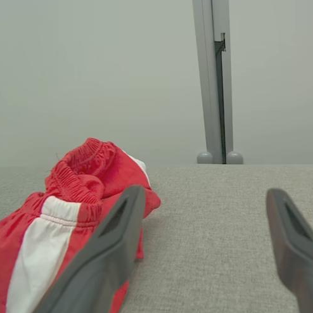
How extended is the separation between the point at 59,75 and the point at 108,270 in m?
0.731

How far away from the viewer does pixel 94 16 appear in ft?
2.167

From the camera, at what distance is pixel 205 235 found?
28.2 centimetres

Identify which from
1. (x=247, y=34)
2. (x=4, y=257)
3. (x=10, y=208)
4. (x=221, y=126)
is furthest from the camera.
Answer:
(x=221, y=126)

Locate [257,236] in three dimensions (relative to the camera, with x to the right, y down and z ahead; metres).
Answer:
(0.092, 0.073, 0.268)

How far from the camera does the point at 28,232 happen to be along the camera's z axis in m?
0.202

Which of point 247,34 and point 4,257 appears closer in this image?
point 4,257

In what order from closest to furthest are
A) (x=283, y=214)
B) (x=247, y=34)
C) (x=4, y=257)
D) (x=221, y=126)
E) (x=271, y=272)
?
1. (x=283, y=214)
2. (x=4, y=257)
3. (x=271, y=272)
4. (x=247, y=34)
5. (x=221, y=126)

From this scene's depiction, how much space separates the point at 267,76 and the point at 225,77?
0.083 meters

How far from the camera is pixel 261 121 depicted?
646mm

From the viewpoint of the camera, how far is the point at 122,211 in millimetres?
96

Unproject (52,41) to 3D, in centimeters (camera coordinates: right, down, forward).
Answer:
(-21.7, -24.3, 71.6)

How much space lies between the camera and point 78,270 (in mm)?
76

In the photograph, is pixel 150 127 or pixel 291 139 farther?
pixel 150 127

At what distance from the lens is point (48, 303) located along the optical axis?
6.7 cm

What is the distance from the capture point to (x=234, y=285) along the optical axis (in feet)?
0.741

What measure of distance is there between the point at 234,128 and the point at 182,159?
151 millimetres

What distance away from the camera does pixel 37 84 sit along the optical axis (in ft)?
2.555

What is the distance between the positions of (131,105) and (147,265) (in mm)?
510

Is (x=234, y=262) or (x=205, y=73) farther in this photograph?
(x=205, y=73)

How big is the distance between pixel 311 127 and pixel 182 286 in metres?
0.514

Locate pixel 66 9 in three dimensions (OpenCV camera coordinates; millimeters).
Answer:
(-175, -293, 673)

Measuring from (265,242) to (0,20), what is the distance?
732 mm
